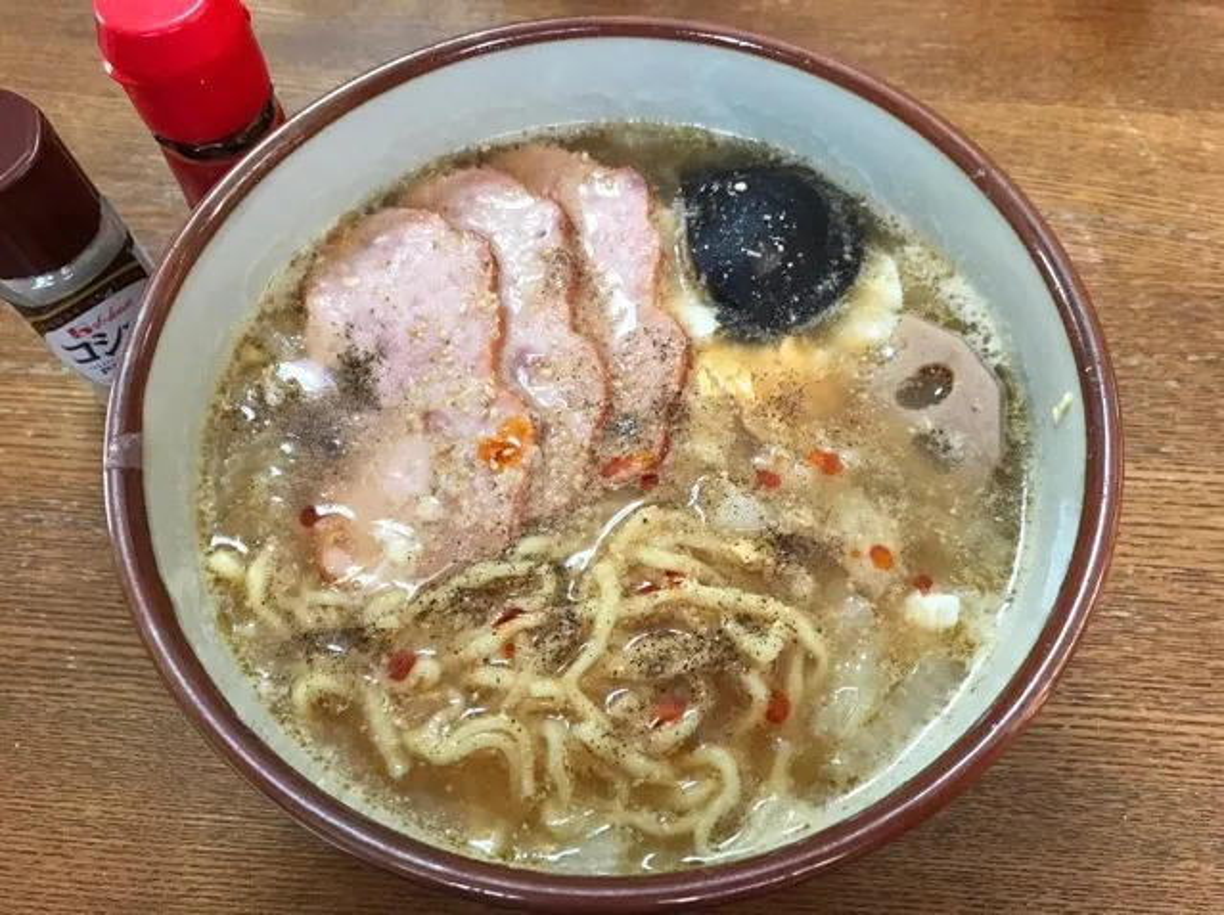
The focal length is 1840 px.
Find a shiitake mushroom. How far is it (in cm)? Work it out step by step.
Position in the image: (770, 245)
Endpoints: (686, 177), (836, 301)
Apparent size = √((836 - 686)² + (301 - 177)²) = 195 px
Actual size ≈ 4.3 cm
Depth = focal length × actual size / apparent size = 1840 × 4.3 / 195 = 40.6 cm
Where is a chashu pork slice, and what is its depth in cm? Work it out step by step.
Position in the image: (416, 401)
Endpoints: (401, 209), (428, 577)
Apparent size = √((428 - 401)² + (577 - 209)²) = 369 px
Actual size ≈ 7.8 cm
Depth = focal length × actual size / apparent size = 1840 × 7.8 / 369 = 38.9 cm
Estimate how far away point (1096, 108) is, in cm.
45.0
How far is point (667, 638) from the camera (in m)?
0.37
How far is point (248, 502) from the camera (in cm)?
38.6
